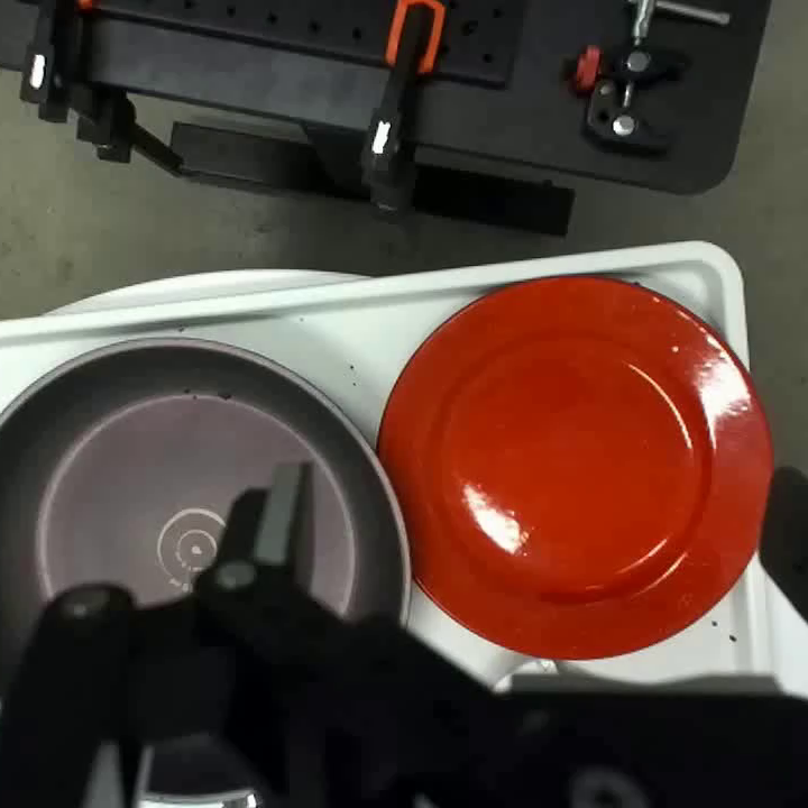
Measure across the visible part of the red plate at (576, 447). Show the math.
Physical span ≈ 25.1 cm
Edge pixels: (527, 283), (635, 649)
Apparent span = sqrt((635 - 527)^2 + (649 - 283)^2) = 382 px
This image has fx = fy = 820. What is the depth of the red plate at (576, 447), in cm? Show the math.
Depth = focal length * physical span / apparent span = 820 * 25.1 / 382 = 53.9 cm
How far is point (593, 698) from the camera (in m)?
0.096
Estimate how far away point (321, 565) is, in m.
0.566
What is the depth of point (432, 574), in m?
0.559
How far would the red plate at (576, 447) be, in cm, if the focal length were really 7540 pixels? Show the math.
Depth = focal length * physical span / apparent span = 7540 * 25.1 / 382 = 495.4 cm
